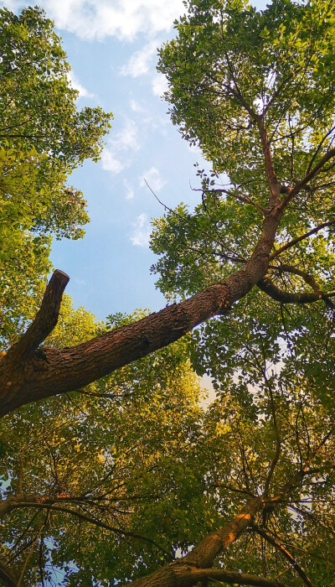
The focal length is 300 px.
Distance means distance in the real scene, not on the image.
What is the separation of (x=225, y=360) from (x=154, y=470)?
273cm

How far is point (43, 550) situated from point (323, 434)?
6.75 meters

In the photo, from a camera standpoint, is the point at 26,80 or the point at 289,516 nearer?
the point at 289,516

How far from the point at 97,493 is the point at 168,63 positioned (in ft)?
39.8

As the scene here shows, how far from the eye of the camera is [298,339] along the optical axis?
6234 mm

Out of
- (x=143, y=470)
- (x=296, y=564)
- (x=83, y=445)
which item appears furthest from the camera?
(x=83, y=445)

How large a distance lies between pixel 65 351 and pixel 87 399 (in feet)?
17.4

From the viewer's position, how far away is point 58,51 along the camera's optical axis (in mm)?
9398

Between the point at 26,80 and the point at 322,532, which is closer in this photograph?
the point at 322,532

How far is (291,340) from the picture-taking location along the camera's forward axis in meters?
6.34

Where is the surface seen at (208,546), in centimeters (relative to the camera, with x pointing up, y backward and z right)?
(-347, -413, 57)

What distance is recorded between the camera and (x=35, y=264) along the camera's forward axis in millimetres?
9328

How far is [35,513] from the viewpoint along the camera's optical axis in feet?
20.7

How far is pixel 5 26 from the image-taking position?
862cm

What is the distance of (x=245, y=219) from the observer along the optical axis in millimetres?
9195

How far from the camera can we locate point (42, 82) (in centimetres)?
924

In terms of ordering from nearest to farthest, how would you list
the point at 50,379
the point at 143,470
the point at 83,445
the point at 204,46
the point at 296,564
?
the point at 50,379 → the point at 296,564 → the point at 143,470 → the point at 83,445 → the point at 204,46

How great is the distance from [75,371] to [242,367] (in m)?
4.99

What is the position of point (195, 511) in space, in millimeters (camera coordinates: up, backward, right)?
(-3878, -5348, 499)

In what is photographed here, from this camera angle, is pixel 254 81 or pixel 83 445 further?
pixel 254 81

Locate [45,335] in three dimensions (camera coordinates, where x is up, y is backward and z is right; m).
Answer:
(-0.36, -2.63, -1.06)

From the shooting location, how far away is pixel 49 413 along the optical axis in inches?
305

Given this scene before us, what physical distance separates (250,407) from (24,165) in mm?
6150
